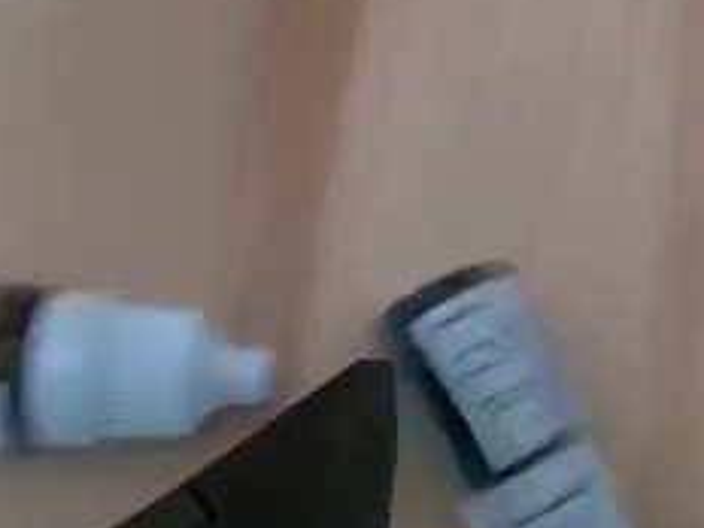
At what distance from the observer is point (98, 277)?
135 mm

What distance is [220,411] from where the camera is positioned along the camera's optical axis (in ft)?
0.425

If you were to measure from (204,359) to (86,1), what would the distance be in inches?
2.22

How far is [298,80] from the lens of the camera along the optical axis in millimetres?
142

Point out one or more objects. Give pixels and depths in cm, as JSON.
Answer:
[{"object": "tiny white-capped bottle", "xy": [517, 493], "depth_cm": 11.6}]

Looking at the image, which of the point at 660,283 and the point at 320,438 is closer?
the point at 320,438

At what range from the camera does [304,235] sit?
137 mm

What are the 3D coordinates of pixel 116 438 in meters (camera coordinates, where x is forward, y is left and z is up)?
(0.124, 0.028, -0.021)

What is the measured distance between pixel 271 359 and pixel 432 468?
0.084ft

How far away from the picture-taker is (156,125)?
140 mm

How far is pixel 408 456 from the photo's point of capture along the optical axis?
0.130m

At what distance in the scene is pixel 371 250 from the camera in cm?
13.7

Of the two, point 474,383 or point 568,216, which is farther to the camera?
point 568,216

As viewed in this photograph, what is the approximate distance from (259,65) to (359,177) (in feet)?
0.072

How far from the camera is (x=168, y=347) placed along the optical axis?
0.122 metres

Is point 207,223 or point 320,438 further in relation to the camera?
point 207,223

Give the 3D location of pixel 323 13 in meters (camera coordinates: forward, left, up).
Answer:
(0.145, 0.004, 0.037)

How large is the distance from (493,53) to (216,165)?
0.043 m
